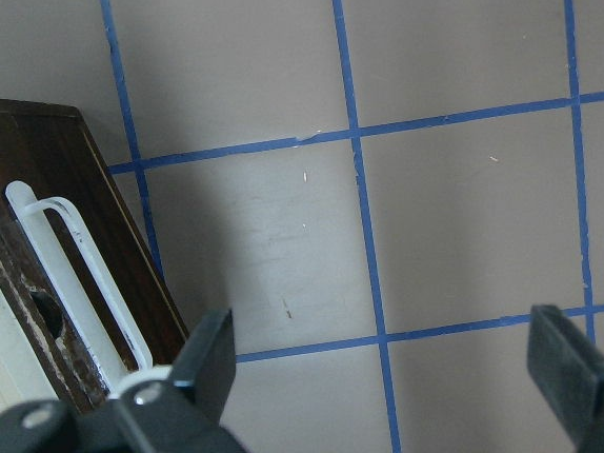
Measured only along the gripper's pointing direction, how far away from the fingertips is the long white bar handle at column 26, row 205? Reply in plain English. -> The long white bar handle at column 26, row 205 lies ahead of the gripper tips, along the gripper axis, by 8.1 in.
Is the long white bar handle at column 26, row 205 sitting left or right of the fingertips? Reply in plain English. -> To bring the tool in line with the long white bar handle at column 26, row 205, nudge it left.
